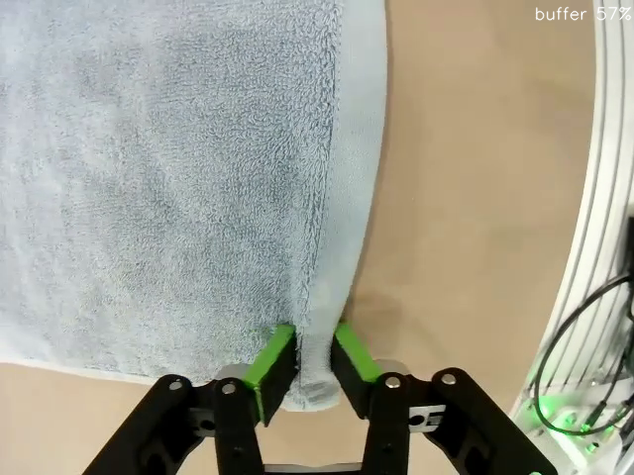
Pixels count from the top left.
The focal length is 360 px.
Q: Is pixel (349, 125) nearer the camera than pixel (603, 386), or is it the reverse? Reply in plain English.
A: Depth-wise, of pixel (349, 125) and pixel (603, 386), the nearer is pixel (349, 125).
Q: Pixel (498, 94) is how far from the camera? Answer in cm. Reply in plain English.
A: Pixel (498, 94) appears at a camera distance of 11.9 centimetres.
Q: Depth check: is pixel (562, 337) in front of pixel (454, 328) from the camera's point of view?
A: Nope
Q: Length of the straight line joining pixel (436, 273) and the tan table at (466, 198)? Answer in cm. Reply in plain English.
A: As the crow flies, pixel (436, 273) to the tan table at (466, 198) is 3.3 centimetres.
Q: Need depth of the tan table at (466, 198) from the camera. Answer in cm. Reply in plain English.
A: The estimated depth of the tan table at (466, 198) from the camera is 13.2 centimetres.
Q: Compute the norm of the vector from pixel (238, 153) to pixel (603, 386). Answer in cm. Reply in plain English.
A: The distance of pixel (238, 153) from pixel (603, 386) is about 50.0 centimetres.
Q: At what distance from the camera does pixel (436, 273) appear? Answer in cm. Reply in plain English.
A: The scene depth at pixel (436, 273) is 14.2 centimetres.
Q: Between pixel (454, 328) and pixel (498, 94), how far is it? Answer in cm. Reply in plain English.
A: The distance of pixel (498, 94) from pixel (454, 328) is about 10.2 centimetres.
